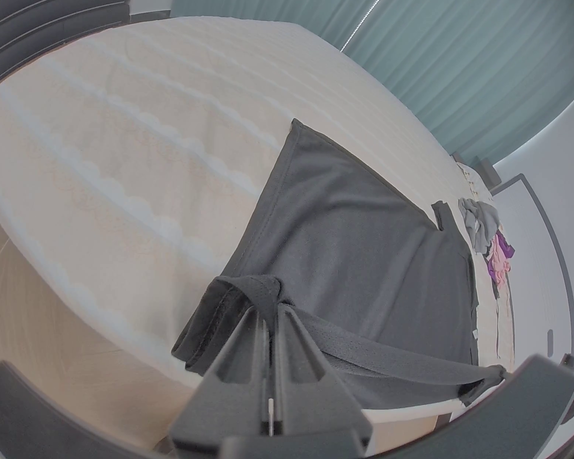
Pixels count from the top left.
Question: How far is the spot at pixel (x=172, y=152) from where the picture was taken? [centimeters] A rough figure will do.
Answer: In camera coordinates, the spot at pixel (x=172, y=152) has a depth of 15 cm.

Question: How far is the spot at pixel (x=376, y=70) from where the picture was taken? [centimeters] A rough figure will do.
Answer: In camera coordinates, the spot at pixel (x=376, y=70) has a depth of 110 cm.

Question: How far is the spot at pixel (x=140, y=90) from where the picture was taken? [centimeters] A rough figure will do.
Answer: In camera coordinates, the spot at pixel (x=140, y=90) has a depth of 15 cm.

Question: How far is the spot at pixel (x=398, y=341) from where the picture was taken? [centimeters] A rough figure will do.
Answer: In camera coordinates, the spot at pixel (x=398, y=341) has a depth of 20 cm.

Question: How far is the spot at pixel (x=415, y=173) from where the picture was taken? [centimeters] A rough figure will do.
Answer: In camera coordinates, the spot at pixel (x=415, y=173) has a depth of 44 cm.

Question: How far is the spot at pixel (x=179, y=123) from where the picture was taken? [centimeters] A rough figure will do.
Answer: In camera coordinates, the spot at pixel (x=179, y=123) has a depth of 16 cm.

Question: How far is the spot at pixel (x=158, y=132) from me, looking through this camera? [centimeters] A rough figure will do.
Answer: The depth at the spot at pixel (x=158, y=132) is 15 cm.

